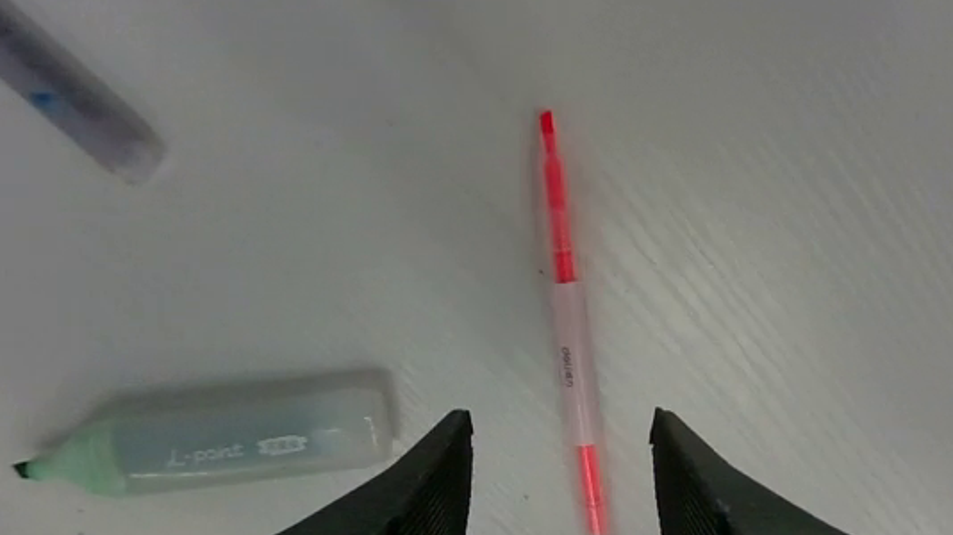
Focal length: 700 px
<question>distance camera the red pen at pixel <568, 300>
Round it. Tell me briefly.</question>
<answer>The red pen at pixel <568, 300> is at a depth of 20 centimeters.</answer>
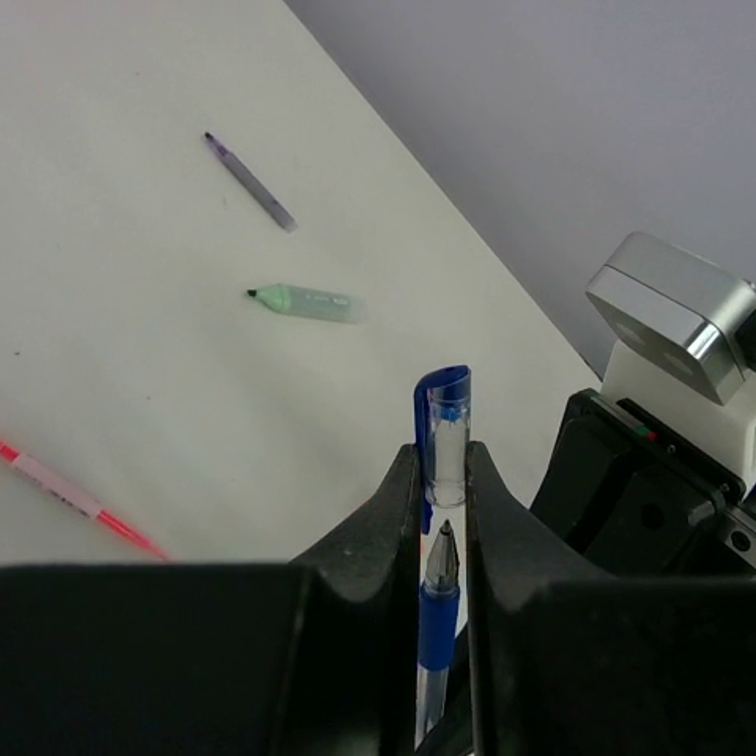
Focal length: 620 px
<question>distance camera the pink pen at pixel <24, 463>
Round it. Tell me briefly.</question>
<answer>The pink pen at pixel <24, 463> is at a depth of 31 centimeters.</answer>
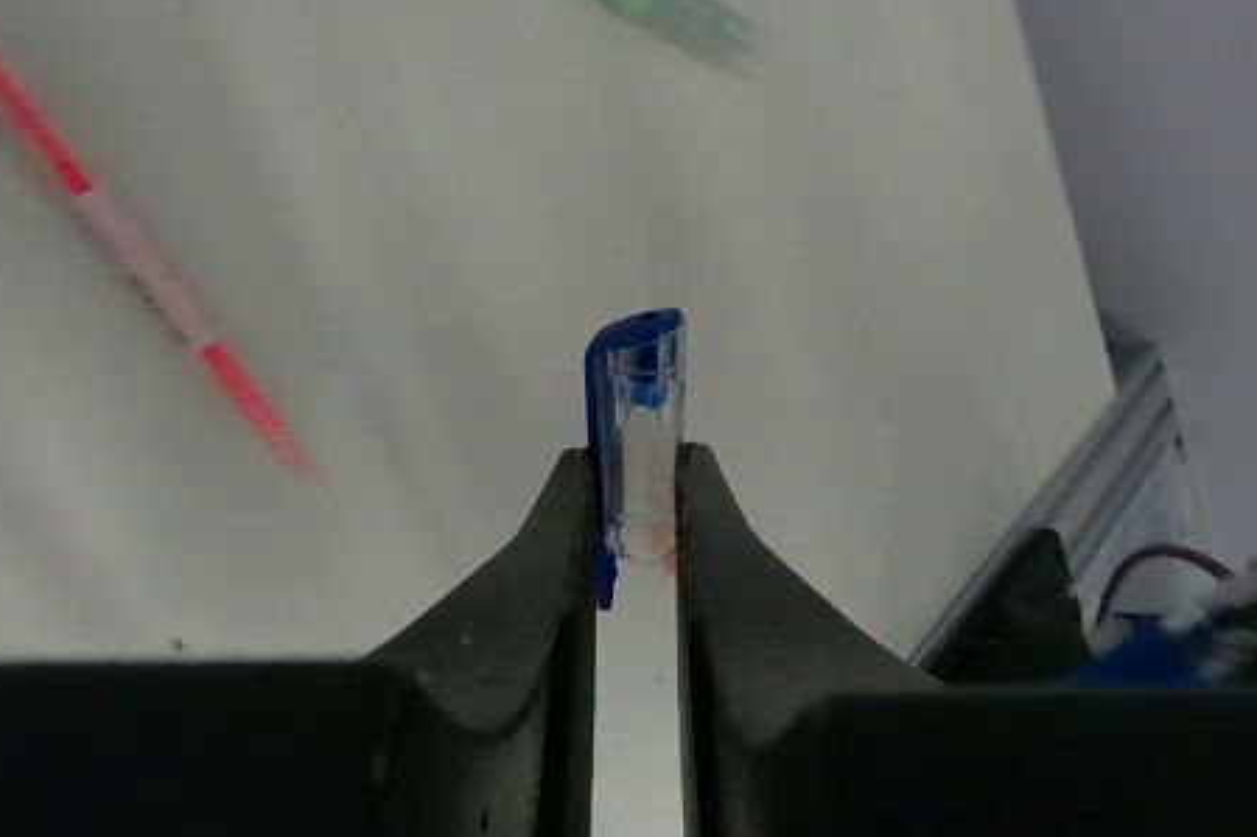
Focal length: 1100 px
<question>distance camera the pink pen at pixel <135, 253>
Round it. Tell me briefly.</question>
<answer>The pink pen at pixel <135, 253> is at a depth of 28 centimeters.</answer>
